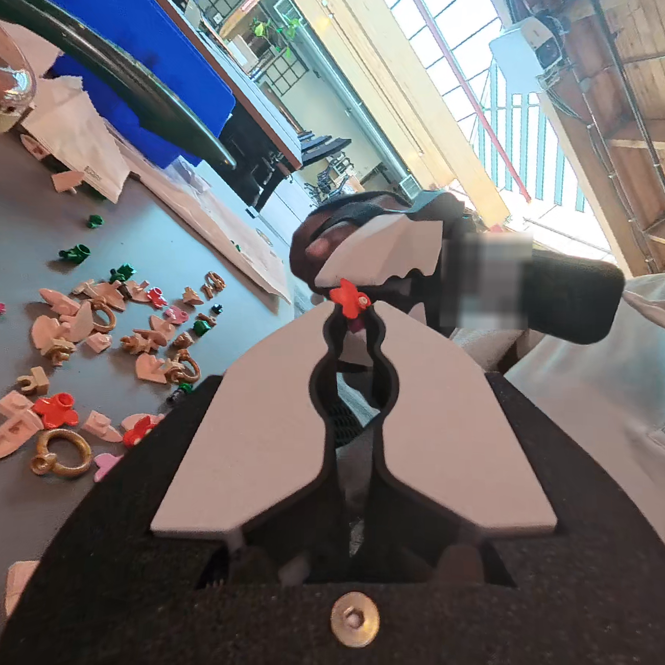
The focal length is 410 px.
Which is the closer of the two, point (221, 287) or point (1, 448)?
Answer: Point (1, 448)
Which is the closer of the two, point (614, 453) or point (357, 197)?
Answer: Point (357, 197)
Which is the closer of the two, point (129, 50) or point (257, 378)?
Answer: Point (257, 378)
What's the range from the camera to point (315, 460)? Round it. Write numbers in words.
Answer: Seven centimetres
Please compute the straight-line distance between point (129, 50) and point (614, 453). Round it. Write numbers in words.
Answer: Forty-eight centimetres
how far point (315, 460) from point (357, 197)
Round it. Write numbers in words.
Answer: Fourteen centimetres
How far are point (257, 378) and point (221, 287) from each other? Round it. Write numbers in words.
Answer: Twenty-eight centimetres
